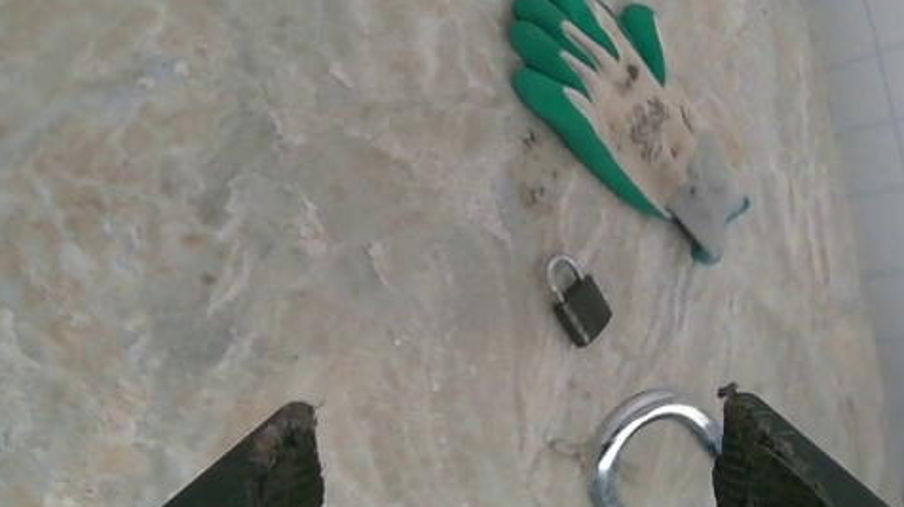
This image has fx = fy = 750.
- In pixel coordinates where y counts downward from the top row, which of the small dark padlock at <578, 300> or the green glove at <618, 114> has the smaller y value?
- The green glove.
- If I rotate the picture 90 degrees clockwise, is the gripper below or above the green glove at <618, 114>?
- Above.
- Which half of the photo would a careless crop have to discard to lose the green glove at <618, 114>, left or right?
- Right.
